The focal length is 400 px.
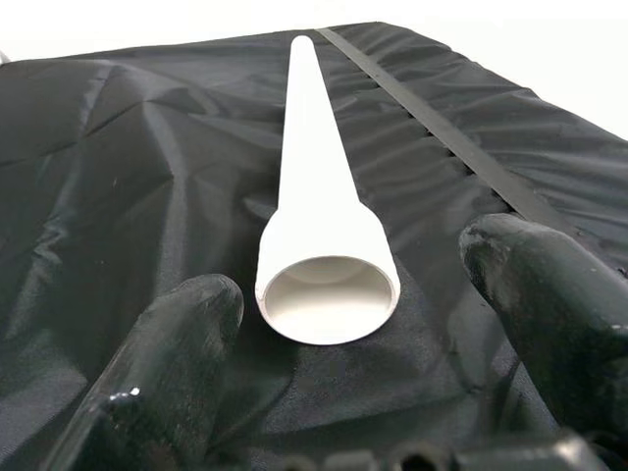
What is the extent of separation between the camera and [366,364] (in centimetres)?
13.1

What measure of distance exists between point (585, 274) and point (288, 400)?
0.09 m

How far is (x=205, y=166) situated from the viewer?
224mm

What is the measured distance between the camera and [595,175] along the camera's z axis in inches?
8.34

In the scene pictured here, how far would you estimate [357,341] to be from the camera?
13.7cm

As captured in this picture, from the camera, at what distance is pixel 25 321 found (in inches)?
5.90

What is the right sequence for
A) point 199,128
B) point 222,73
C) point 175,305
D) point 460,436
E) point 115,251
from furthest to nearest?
point 222,73 > point 199,128 > point 115,251 > point 460,436 > point 175,305

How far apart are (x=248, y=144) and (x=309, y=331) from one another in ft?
0.51

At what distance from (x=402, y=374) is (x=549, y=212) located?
11.6cm

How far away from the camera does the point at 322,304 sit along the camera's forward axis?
0.465 ft

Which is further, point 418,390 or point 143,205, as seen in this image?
point 143,205

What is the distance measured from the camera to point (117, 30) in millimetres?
501

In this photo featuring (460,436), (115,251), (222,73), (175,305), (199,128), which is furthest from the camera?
(222,73)

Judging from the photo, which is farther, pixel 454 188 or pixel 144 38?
pixel 144 38

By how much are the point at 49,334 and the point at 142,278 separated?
0.121 ft

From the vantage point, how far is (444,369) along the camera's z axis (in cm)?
13.0

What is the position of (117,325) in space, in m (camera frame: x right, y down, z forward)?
(-0.071, 0.034, 0.143)

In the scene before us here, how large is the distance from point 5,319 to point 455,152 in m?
0.24

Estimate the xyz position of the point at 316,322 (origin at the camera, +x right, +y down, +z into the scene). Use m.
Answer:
(0.001, 0.031, 0.136)

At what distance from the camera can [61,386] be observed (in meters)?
0.13

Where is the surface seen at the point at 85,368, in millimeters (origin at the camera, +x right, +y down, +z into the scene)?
(-77, 46, 133)

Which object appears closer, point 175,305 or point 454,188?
point 175,305

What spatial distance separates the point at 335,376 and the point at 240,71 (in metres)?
0.34
